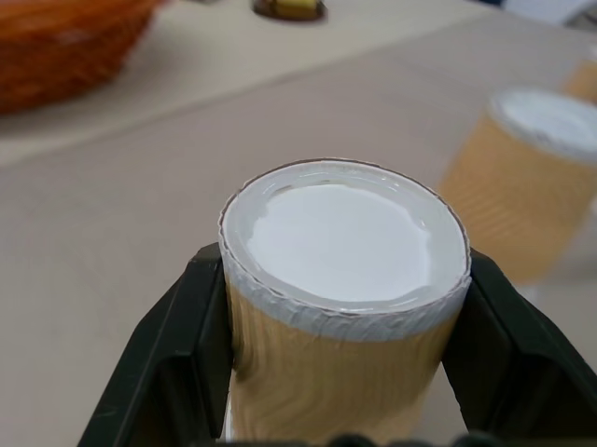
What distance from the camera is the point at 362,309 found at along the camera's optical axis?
6.1 cm

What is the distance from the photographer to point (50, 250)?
164 mm

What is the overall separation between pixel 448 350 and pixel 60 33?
0.25 m

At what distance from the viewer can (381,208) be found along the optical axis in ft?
0.28

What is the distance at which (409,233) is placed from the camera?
0.08 metres

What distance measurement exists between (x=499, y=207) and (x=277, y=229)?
4.42 inches

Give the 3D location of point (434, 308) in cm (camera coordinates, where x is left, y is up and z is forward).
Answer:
(-2.4, -1.5, 6.5)

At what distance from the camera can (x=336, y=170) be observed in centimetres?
9.3

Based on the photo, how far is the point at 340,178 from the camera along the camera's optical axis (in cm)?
9.1

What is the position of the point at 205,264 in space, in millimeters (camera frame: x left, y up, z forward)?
(21, -9, 83)

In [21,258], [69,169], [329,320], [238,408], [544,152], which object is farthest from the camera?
[69,169]

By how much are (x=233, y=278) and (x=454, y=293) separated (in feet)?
0.14

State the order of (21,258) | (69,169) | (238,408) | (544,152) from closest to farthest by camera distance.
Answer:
(238,408) → (544,152) → (21,258) → (69,169)

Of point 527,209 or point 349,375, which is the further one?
point 527,209

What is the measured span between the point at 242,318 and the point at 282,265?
0.01 m

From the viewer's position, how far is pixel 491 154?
5.64 inches

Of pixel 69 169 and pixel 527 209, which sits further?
pixel 69 169

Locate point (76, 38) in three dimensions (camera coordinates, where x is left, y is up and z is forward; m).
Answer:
(0.136, 0.114, 0.221)

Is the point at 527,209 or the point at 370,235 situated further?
the point at 527,209

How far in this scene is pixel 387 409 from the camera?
7.5 cm

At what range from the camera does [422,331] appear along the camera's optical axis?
6.6 centimetres

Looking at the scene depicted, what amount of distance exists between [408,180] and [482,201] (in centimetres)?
8.1
